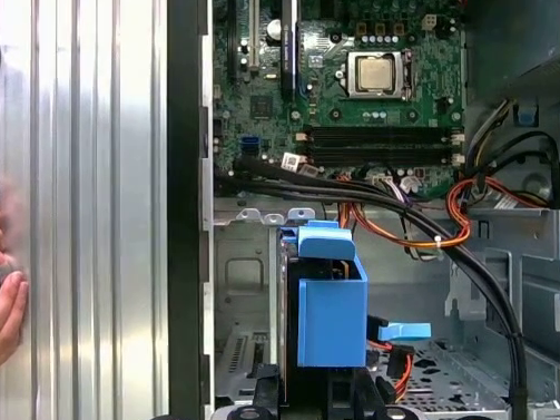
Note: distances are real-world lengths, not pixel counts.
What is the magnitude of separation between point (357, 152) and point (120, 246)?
0.249m

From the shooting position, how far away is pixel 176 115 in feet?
0.866

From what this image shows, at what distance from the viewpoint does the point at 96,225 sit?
0.437 m

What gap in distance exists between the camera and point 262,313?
1.421 feet

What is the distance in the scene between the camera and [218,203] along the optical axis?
1.413 feet

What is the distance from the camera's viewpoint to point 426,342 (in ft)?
1.429

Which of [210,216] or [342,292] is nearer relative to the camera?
[342,292]

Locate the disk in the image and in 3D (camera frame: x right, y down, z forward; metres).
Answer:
[331, 309], at (0.014, 0.028, 0.123)

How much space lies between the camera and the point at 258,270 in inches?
17.15

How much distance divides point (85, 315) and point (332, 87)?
1.080 ft

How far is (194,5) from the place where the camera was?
0.871 ft

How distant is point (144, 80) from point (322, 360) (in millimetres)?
384

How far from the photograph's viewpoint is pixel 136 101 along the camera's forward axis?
0.436m

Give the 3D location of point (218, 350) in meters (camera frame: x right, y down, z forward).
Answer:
(-0.059, 0.135, 0.426)

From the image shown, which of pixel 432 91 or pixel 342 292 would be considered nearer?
pixel 342 292

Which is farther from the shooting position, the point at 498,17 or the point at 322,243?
the point at 498,17

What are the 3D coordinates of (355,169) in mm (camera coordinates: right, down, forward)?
(72, -38, 414)

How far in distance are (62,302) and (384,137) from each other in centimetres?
35.3
